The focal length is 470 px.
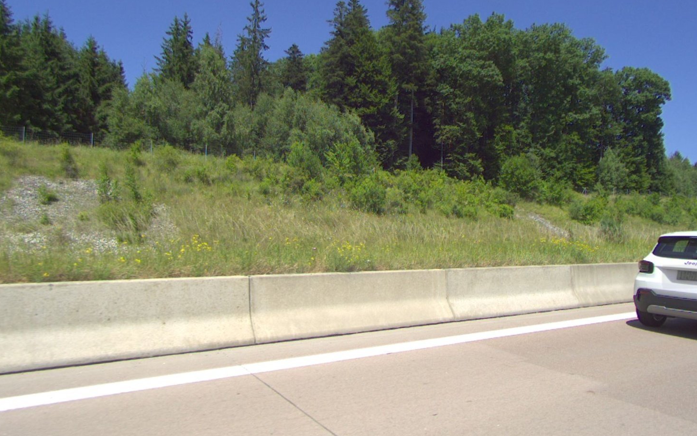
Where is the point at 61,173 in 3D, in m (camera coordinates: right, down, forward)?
(-20.60, -3.10, 32.51)

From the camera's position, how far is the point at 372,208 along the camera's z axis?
4328cm

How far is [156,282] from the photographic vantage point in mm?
5350

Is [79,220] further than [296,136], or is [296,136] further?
[296,136]

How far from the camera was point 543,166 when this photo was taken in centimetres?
8039

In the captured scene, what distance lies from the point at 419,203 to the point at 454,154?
30.8 m

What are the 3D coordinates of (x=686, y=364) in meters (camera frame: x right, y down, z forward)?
(3.75, 1.57, 5.51)

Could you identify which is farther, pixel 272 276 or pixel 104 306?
pixel 272 276

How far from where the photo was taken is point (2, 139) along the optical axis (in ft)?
101

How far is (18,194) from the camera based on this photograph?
2829 cm

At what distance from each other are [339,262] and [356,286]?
0.42 meters

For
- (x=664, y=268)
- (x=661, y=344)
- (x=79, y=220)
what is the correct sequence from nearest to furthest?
(x=664, y=268) < (x=661, y=344) < (x=79, y=220)

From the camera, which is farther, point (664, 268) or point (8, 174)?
point (8, 174)

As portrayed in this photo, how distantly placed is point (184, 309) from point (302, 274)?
1.67 m

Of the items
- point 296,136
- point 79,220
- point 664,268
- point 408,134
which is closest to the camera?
point 664,268

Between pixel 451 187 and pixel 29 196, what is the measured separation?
43.7 metres

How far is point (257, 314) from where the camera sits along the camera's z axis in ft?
19.7

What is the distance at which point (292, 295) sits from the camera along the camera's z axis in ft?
20.7

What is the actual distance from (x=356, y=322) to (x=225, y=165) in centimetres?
3806

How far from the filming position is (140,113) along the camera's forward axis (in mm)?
48182

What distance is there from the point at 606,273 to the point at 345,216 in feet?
108

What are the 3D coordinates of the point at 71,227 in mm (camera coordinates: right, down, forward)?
(-16349, 533, 26686)

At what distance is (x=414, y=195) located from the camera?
161 feet
